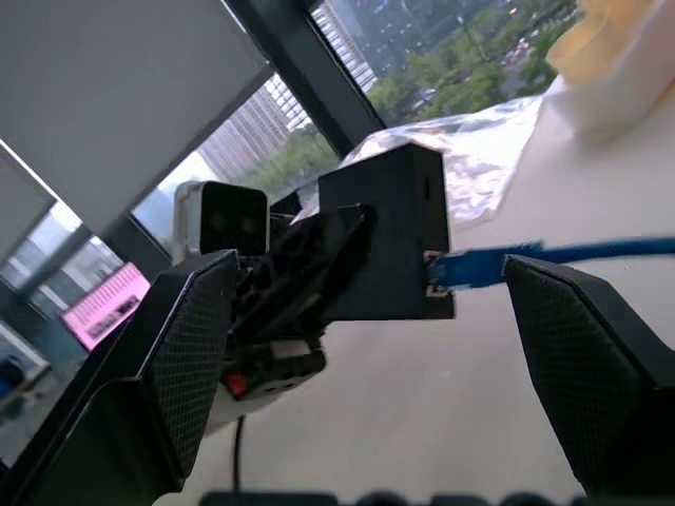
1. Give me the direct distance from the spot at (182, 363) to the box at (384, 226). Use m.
0.093 metres
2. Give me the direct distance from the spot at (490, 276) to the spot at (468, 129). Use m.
0.401 metres
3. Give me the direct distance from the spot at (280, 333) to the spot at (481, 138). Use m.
0.370 metres
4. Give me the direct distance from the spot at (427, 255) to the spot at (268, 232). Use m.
0.127 metres
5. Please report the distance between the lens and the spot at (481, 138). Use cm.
45.3 centimetres
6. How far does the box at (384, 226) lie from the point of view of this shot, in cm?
14.7 centimetres
